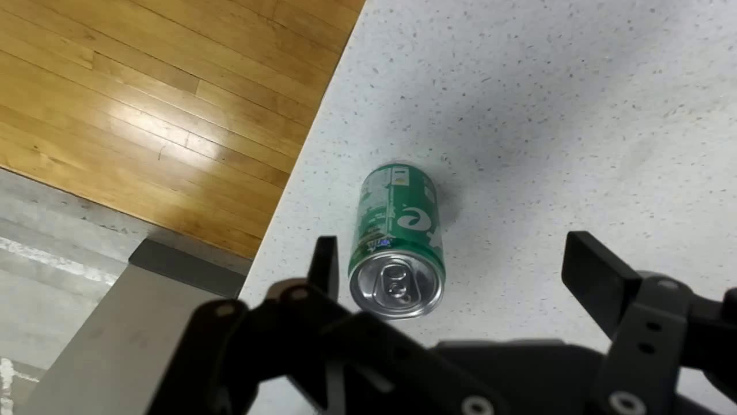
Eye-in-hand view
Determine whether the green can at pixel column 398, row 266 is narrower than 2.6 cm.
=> no
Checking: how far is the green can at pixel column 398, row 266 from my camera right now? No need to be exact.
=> approx. 23 cm
